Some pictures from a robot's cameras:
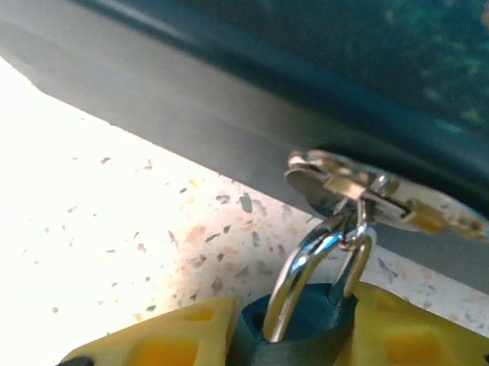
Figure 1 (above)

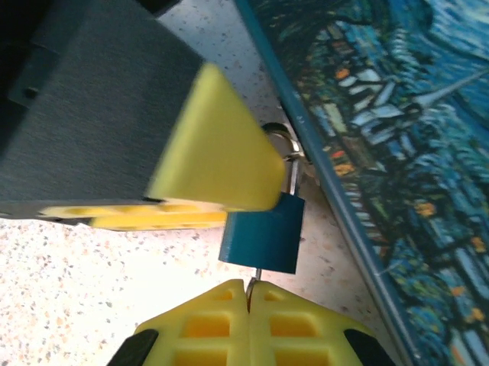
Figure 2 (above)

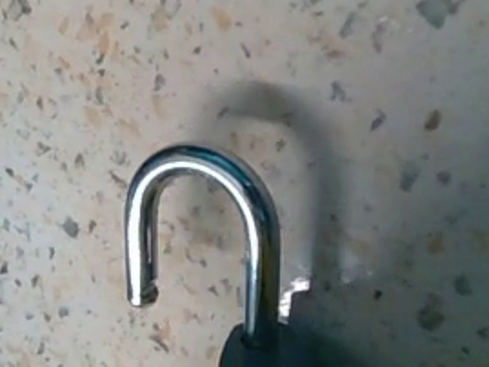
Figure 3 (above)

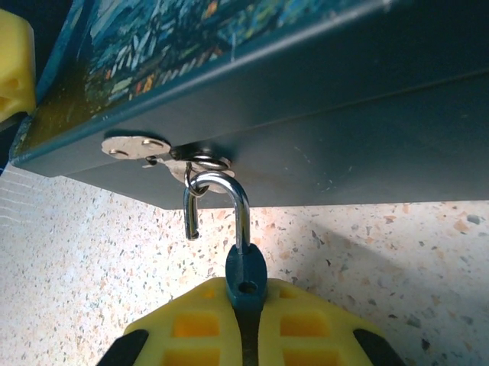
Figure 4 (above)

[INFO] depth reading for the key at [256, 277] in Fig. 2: 9.2 cm
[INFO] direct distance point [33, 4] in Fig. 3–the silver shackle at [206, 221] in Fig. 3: 4.6 cm
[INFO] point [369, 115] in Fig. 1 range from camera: 4.4 cm
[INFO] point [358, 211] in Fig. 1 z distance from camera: 6.3 cm
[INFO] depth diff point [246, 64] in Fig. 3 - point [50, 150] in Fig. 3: -2.8 cm
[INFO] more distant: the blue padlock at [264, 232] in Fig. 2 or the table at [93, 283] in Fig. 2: The table
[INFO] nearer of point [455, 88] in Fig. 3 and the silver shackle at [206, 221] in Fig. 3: Point [455, 88] in Fig. 3
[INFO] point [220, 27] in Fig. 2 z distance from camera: 19.0 cm
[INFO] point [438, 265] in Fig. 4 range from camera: 8.0 cm
